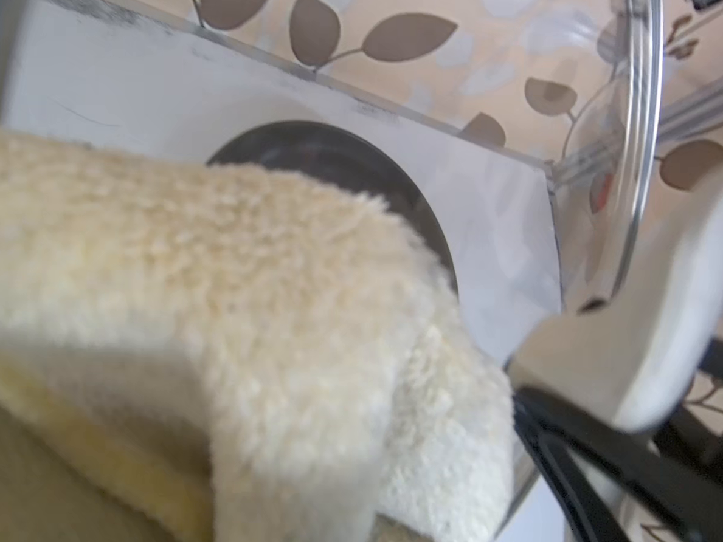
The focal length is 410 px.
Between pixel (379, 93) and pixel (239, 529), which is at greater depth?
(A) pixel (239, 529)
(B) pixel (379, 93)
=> B
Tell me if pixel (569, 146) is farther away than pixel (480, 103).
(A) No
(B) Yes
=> B
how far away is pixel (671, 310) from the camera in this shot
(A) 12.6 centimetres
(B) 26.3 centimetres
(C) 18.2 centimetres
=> A
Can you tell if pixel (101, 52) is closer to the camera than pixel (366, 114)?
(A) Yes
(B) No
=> A
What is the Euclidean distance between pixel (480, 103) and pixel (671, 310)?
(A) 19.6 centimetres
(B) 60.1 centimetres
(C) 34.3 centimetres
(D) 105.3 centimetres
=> B
